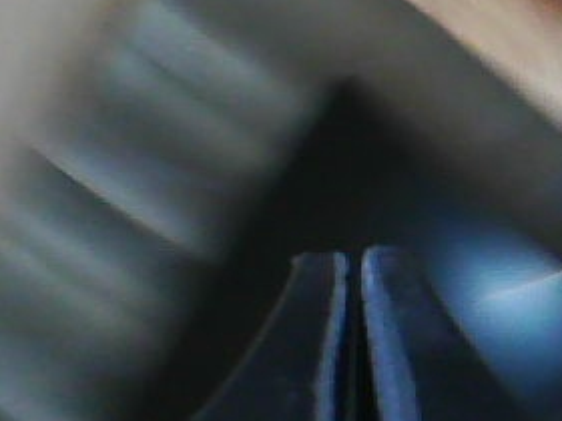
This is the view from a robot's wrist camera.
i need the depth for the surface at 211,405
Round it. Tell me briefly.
Roughly 8 cm from the viewpoint.
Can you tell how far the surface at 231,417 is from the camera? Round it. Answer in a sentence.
I'd estimate 8 cm.
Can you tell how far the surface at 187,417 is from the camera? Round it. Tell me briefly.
70 cm.
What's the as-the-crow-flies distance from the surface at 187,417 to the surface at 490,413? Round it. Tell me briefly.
Straight line: 63 cm.
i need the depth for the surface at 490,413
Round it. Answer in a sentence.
The surface at 490,413 sits about 8 cm away.
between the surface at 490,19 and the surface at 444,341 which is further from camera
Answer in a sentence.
My answer is the surface at 490,19.
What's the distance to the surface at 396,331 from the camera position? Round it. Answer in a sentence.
That's 10 cm.
